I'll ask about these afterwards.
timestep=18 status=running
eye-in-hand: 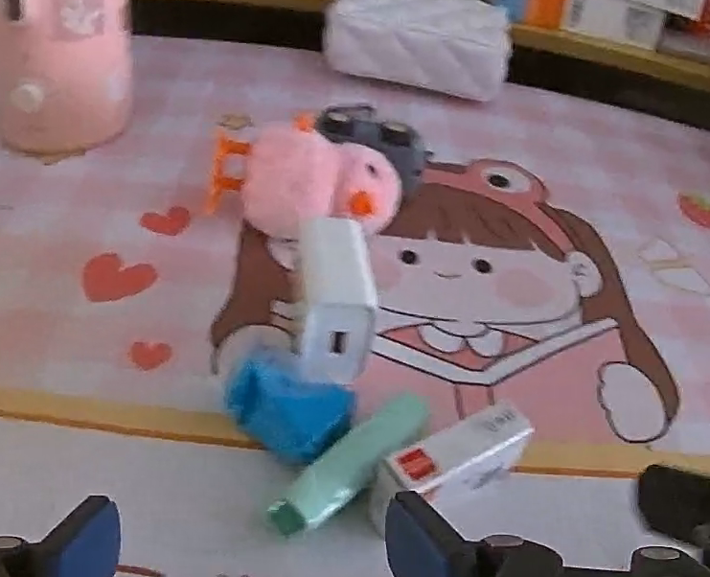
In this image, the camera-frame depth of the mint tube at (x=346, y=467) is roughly 22 cm.
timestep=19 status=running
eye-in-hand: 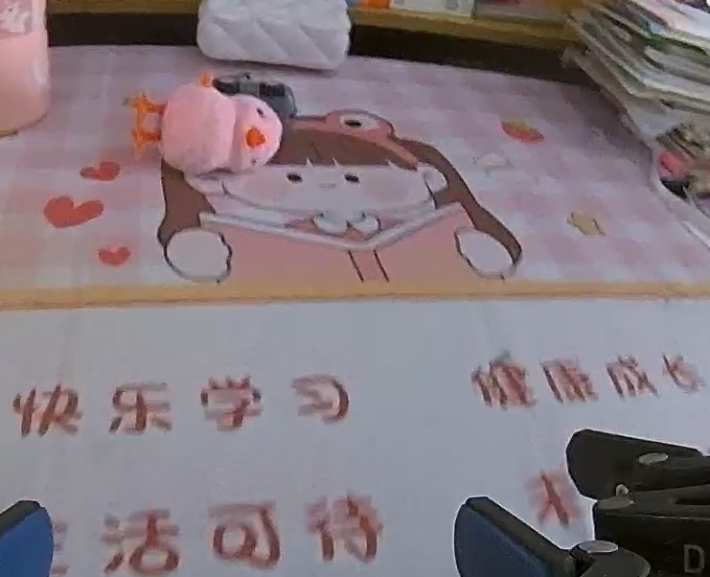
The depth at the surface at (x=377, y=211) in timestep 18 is 33 cm.
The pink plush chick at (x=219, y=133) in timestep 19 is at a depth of 41 cm.
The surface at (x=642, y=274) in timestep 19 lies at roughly 43 cm from the camera.
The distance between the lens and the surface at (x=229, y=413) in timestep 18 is 26 cm.
